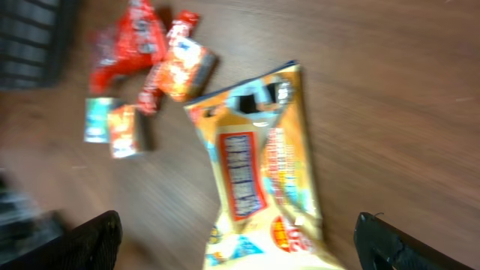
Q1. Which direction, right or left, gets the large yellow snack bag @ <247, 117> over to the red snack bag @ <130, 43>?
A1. left

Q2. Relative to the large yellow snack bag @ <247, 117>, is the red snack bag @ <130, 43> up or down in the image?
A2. up

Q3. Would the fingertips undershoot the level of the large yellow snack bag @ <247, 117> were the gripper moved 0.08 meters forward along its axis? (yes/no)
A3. yes

